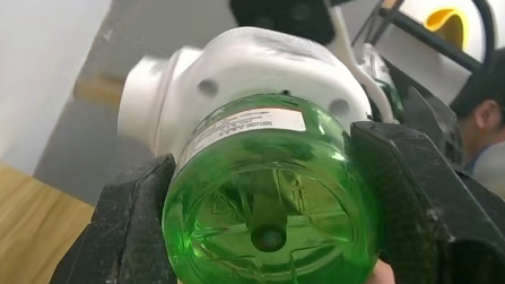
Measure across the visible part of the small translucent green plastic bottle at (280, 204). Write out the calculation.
True size ≈ 4.1 cm
Opposite edges: (169, 251), (359, 172)
Apparent size = sqrt((359 - 169)^2 + (251 - 172)^2) = 206 px
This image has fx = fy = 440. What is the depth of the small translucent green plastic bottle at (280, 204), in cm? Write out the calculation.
Depth = focal length * true size / apparent size = 440 * 4.1 / 206 = 8.8 cm
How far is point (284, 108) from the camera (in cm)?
10.0
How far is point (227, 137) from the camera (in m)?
0.090
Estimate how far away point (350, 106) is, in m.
0.125
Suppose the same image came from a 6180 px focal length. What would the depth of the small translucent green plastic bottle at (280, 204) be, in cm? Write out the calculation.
Depth = focal length * true size / apparent size = 6180 * 4.1 / 206 = 123.0 cm
